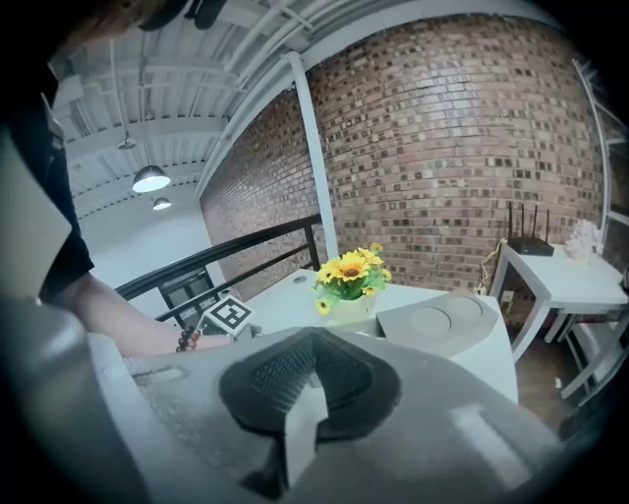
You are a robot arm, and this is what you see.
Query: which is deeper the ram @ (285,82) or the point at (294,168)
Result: I can't see the ram here.
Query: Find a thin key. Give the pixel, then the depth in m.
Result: I can't find the thin key in this picture.
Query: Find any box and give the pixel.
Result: (443,320)
